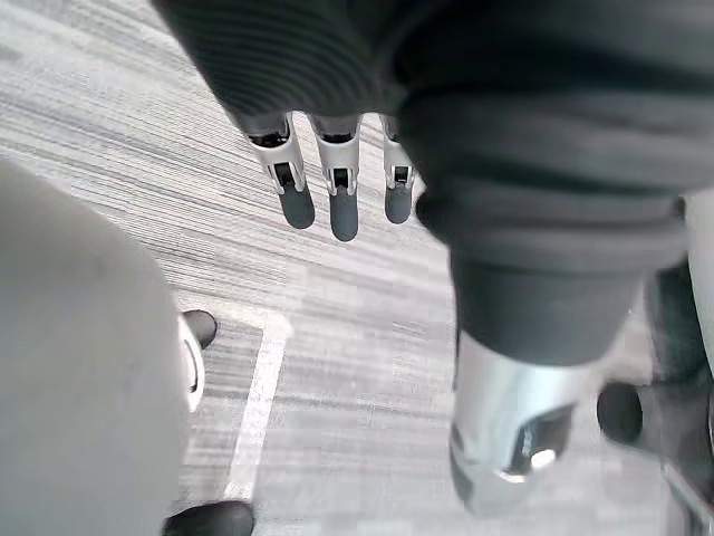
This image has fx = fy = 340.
[request] does point <312, 504> sit closer to the lens than point <541, 411> does
Answer yes or no.
[reply] no
[request] does point <153, 173> sit closer to the lens than point <684, 364> does
Answer yes or no.
[reply] yes
[request] Quick one: point <157, 134> nearer the lens than point <412, 437>? Answer yes or no.
[reply] yes
[request] Quick one: depth of point <44, 38> in cm?
[reply] Point <44, 38> is at a depth of 46.5cm.
